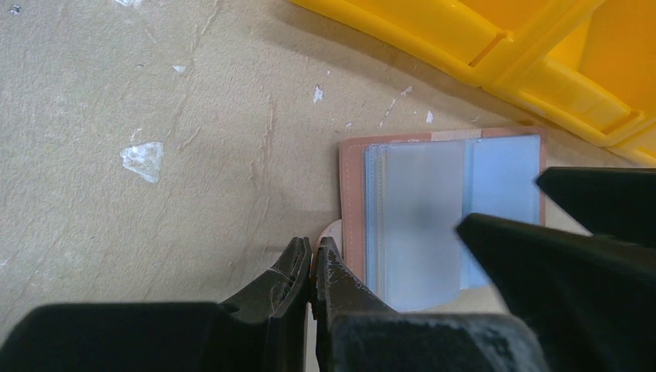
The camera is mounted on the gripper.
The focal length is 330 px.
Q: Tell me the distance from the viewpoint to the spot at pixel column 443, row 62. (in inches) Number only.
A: 6.2
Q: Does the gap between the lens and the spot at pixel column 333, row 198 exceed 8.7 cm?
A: yes
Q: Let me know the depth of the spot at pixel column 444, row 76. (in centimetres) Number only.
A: 19.7
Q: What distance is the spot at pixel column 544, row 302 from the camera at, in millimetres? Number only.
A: 110
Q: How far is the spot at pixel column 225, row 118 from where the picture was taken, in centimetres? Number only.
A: 15.1
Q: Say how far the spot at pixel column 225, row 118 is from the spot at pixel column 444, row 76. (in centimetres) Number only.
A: 12.9
